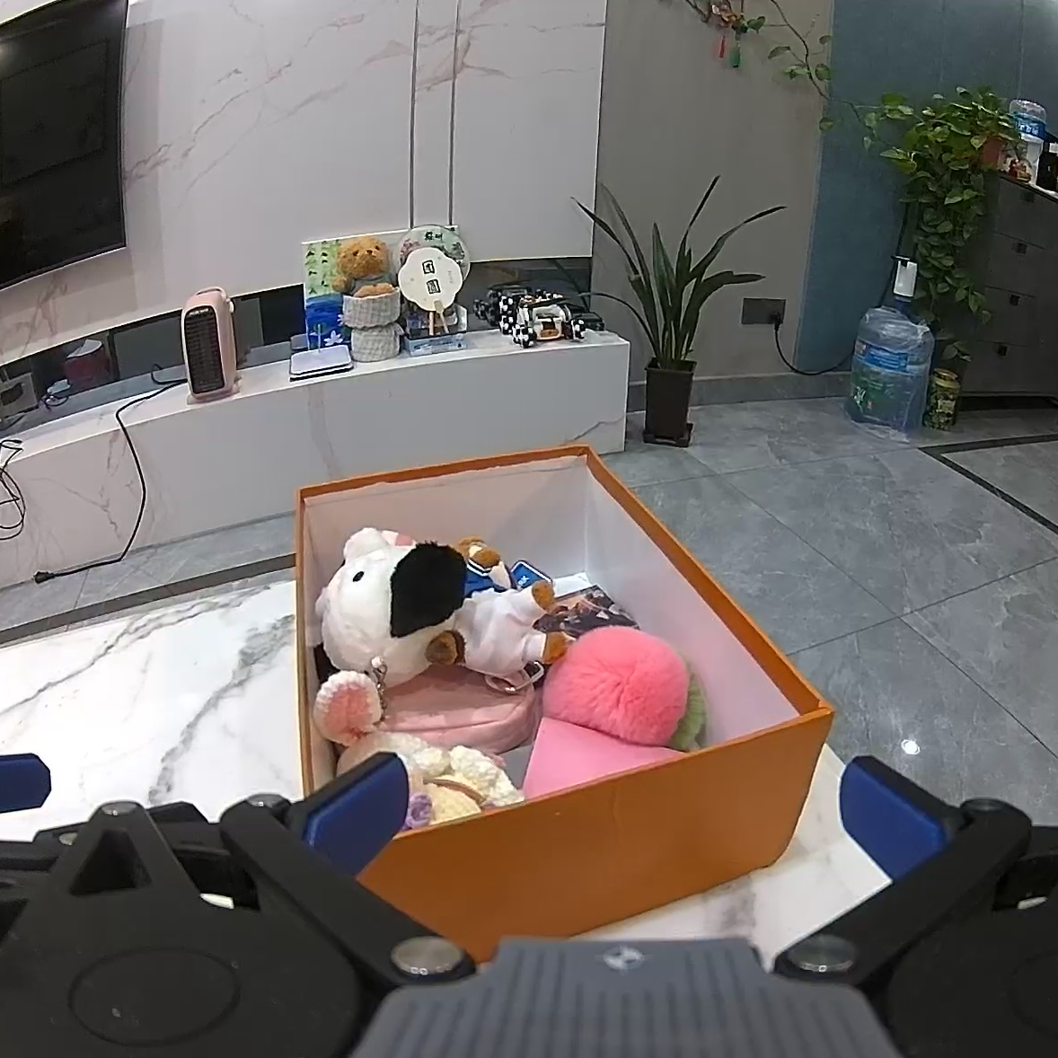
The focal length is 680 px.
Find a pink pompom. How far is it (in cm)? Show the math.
Pixel: (621, 684)
Opposite edges: (557, 662), (686, 704)
Span in the image = sqrt((686 - 557)^2 + (704 - 662)^2) = 136 px
Real span: about 7.6 cm
Distance from the camera = focal length * real span / span in the image = 680 * 7.6 / 136 = 38.0 cm
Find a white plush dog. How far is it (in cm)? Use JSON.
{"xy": [406, 617], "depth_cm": 32.6}
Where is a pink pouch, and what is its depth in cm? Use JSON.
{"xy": [460, 716], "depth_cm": 36.4}
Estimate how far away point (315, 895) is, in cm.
6.6
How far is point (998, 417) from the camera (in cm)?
243.0
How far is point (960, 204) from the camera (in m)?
1.772
